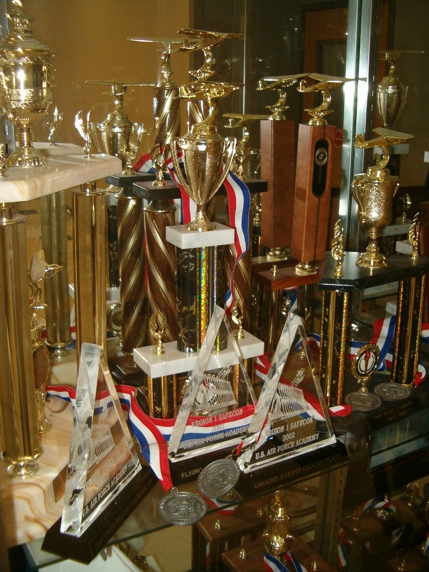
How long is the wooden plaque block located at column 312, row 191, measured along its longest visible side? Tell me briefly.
Maybe 18.7 cm.
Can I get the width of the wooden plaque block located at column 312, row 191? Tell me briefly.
Approximately 4.7 cm.
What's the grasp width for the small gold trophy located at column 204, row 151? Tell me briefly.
7.2 cm wide.
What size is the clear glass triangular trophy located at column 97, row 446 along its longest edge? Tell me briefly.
Looks like 20.4 cm.
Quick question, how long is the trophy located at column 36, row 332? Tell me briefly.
Around 21.0 cm long.
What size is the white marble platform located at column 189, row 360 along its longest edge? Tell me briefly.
15.5 cm end to end.
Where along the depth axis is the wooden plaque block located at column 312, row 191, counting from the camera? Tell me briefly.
It's roughly 128.6 cm from the lens.
